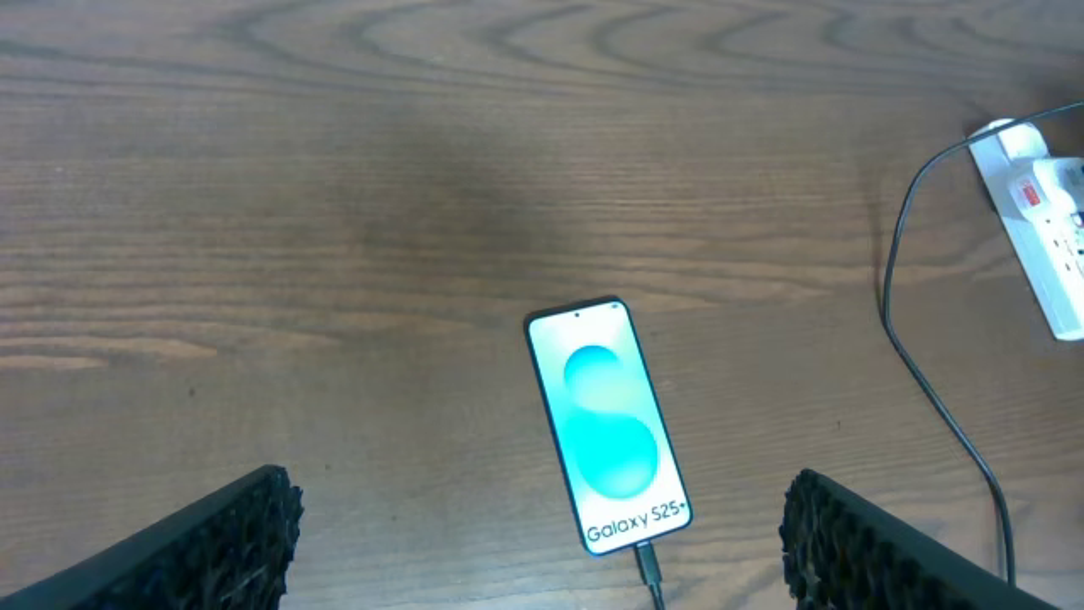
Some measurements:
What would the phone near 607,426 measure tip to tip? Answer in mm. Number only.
159
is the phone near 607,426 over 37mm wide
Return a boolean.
True
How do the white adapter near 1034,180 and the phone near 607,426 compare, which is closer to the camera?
phone
